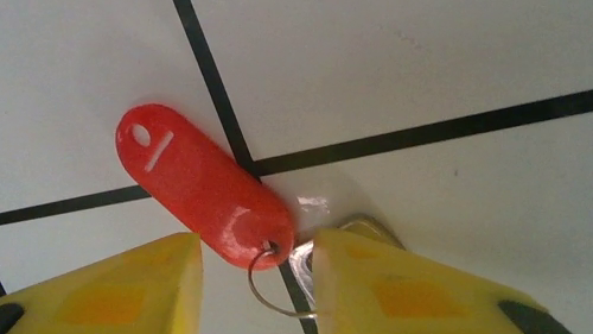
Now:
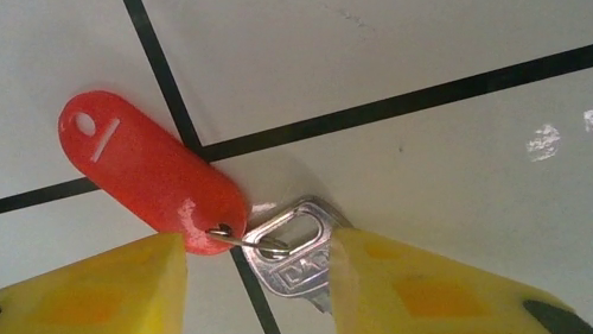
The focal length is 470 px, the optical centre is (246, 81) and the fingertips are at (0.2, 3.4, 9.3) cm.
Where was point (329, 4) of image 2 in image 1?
[384, 24]
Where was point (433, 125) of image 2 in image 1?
[489, 150]
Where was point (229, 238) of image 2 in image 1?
[277, 254]
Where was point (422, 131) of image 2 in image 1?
[478, 155]
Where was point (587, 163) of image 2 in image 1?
out of view
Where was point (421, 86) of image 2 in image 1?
[479, 110]
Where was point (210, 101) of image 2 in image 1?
[262, 118]
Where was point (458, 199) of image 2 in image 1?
[513, 224]
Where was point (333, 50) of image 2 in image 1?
[388, 71]
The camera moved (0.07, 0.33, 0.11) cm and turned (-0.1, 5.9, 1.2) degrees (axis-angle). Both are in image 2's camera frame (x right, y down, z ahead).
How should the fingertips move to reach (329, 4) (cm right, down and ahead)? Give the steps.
Match in image 1: (384, 24)
Lens distortion: small
Corrected for the turn = (384, 24) rotated by (0.1, -5.9, -1.2) degrees = (332, 22)
Parallax in y = 22 - 4 = 18 px
Pixels from centre = 22 - 81 = -59 px
Depth = (focal length * move down - pixels from centre * move ahead) / parallax = (470 * 0.33 - (-59) * 0.11) / 18 = (155.1 - (-6.49)) / 18 = 161.59 / 18 = 9.0 cm
Right of the camera = (x - centre x) * depth / focal length = (329 - 246) * 9.0 / 470 = 1.6 cm
Down from the camera = (y - centre y) * depth / focal length = (4 - 81) * 9.0 / 470 = -1.5 cm
Offset = (right, down, depth) - fingertips = (1.6, -1.5, 9.0) - (0.2, 3.4, 9.3) = (1.4, -4.9, -0.3) cm
Between the fingers? no
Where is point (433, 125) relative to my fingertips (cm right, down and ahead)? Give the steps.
Match in image 1: (489, 150)
Lens distortion: small
Corrected for the turn = (489, 150) rotated by (0.1, -5.9, -1.2) degrees = (432, 142)
Parallax in y = 142 - 125 = 17 px
Pixels from centre = 142 - 81 = 61 px
Depth = (focal length * move down - pixels from centre * move ahead) / parallax = (470 * 0.33 - 61 * 0.11) / 17 = (155.1 - 6.71) / 17 = 148.39 / 17 = 8.7 cm
Right of the camera = (x - centre x) * depth / focal length = (433 - 246) * 8.7 / 470 = 3.5 cm
Down from the camera = (y - centre y) * depth / focal length = (125 - 81) * 8.7 / 470 = 0.8 cm
Offset = (right, down, depth) - fingertips = (3.5, 0.8, 8.7) - (0.2, 3.4, 9.3) = (3.3, -2.6, -0.6) cm
Between the fingers? no
